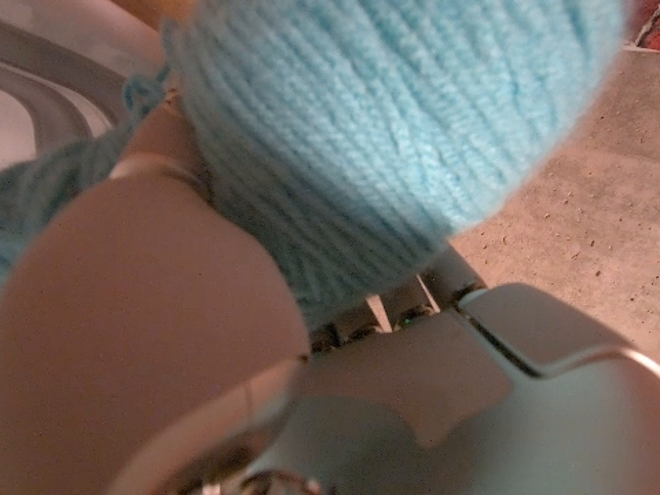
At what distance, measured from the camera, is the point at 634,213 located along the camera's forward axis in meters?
0.550

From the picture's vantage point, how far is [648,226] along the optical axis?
0.541 metres

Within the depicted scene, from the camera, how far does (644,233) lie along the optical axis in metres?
0.543

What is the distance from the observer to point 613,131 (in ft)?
1.865

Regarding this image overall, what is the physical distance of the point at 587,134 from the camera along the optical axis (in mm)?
585

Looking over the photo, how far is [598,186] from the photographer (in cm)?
57.4

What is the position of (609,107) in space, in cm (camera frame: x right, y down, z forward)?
(55.7, -25.5, 57.3)

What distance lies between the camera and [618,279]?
1.821 ft

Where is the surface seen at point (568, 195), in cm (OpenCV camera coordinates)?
(49.0, -9.7, 59.3)

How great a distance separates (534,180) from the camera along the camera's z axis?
618 mm

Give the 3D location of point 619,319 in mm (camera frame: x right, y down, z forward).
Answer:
(566, 129, 552)

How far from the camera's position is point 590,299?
1.871 feet
